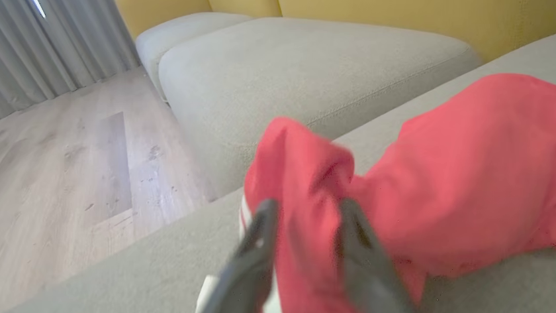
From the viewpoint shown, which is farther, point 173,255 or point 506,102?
point 173,255

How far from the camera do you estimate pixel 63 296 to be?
268mm

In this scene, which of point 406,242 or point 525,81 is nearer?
point 406,242

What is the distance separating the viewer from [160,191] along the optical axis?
112.1 cm

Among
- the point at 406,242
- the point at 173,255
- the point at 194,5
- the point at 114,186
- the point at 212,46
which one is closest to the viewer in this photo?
the point at 406,242

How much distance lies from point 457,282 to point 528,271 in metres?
0.04

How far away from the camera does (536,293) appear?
0.15 m

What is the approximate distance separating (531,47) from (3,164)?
7.637 feet

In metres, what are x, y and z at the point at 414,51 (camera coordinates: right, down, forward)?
(0.265, -0.204, 0.621)

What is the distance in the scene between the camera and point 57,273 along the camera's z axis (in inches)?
35.20

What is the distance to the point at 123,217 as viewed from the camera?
104.7 centimetres

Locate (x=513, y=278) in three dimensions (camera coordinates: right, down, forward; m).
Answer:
(0.129, 0.066, 0.159)

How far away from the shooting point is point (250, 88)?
0.63 m

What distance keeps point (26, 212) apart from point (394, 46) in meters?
1.41

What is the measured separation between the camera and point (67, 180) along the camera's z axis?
142.0 centimetres

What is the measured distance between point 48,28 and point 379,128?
3.39 metres

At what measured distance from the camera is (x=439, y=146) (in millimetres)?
156
